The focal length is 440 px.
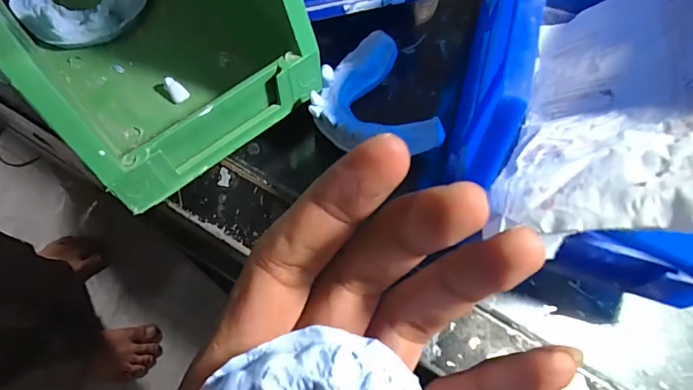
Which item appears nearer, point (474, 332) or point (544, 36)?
point (474, 332)

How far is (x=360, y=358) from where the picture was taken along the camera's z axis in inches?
4.00

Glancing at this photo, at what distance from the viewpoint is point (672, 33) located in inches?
7.13

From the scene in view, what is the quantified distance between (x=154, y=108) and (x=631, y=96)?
21.1cm

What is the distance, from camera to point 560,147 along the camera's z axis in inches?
6.46

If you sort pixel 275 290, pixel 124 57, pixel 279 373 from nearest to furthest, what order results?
pixel 279 373, pixel 275 290, pixel 124 57

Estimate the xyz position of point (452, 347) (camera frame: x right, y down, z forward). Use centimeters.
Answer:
(4.4, 6.3, 18.2)

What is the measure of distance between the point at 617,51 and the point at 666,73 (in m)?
0.032

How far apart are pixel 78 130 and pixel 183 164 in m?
0.044

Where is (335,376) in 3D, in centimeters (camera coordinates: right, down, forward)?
(-0.2, 4.0, 9.7)

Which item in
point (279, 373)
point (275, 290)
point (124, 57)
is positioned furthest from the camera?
point (124, 57)

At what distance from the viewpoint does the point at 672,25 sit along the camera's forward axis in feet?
0.605

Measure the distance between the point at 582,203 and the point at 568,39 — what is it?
0.137 metres

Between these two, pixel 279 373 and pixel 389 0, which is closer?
pixel 279 373

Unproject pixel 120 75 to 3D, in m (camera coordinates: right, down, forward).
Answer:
(-0.113, -0.060, 0.218)

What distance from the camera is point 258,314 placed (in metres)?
0.117

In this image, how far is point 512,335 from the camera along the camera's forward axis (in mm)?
185

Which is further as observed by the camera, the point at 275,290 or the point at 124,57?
the point at 124,57

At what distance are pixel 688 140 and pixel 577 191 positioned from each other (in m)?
0.035

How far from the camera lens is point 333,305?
0.125 meters

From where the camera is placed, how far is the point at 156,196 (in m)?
0.179

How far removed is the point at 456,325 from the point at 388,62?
0.422ft

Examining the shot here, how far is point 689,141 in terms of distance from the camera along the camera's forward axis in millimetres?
131
